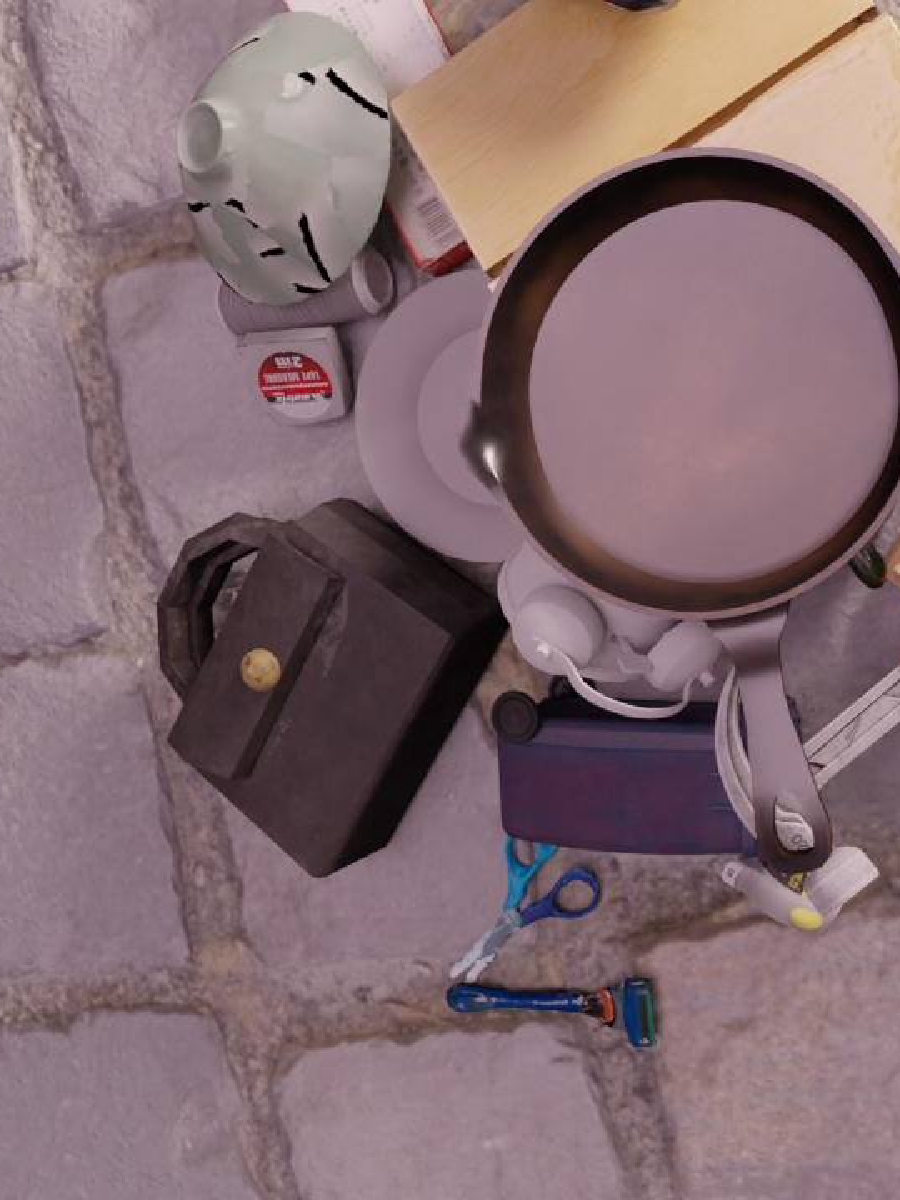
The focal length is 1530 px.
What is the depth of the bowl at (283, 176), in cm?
87.7
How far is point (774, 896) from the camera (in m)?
0.849
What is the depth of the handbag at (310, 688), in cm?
93.9
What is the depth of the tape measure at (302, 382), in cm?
94.9
